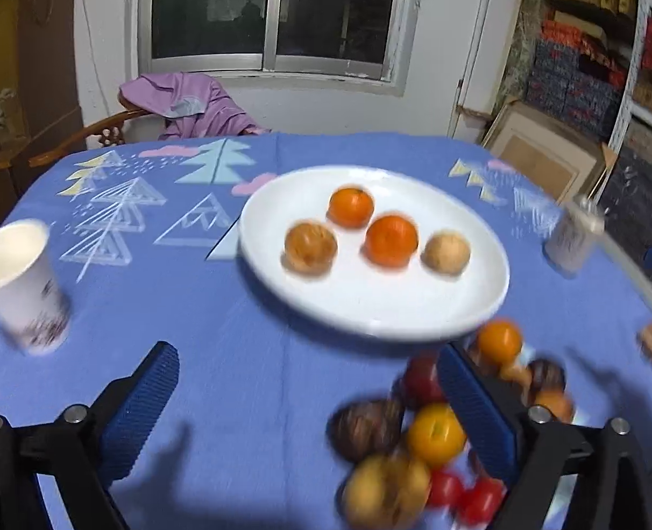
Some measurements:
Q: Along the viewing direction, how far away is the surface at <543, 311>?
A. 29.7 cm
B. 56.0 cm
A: A
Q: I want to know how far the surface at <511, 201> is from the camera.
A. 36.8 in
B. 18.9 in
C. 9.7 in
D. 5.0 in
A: B
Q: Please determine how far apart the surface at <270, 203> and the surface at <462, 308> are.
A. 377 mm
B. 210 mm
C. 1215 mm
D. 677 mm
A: B
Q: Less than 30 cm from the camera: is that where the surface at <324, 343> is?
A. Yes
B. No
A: A
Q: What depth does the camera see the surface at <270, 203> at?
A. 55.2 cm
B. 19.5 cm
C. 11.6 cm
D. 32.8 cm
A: D
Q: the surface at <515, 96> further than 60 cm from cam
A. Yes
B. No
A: A
